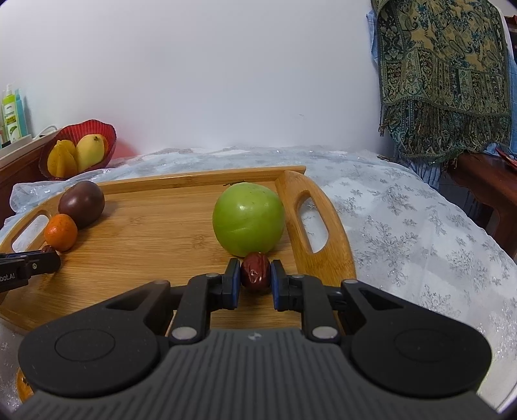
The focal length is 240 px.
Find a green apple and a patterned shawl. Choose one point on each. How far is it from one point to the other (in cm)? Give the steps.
Green apple: pixel (249, 218), depth ≈ 17.3 cm
Patterned shawl: pixel (442, 74), depth ≈ 42.3 cm
Gap in the image plane ≈ 61.9 cm
Depth gap = 42.3 - 17.3 = 25.0 cm
Total distance = √(gap in the image plane² + depth gap²) = √(61.9² + 25.0²) = 66.8 cm
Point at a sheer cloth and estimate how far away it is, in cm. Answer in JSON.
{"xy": [403, 226], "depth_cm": 23.7}
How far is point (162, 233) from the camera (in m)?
0.231
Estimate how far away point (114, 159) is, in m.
0.576
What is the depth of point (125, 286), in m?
0.170
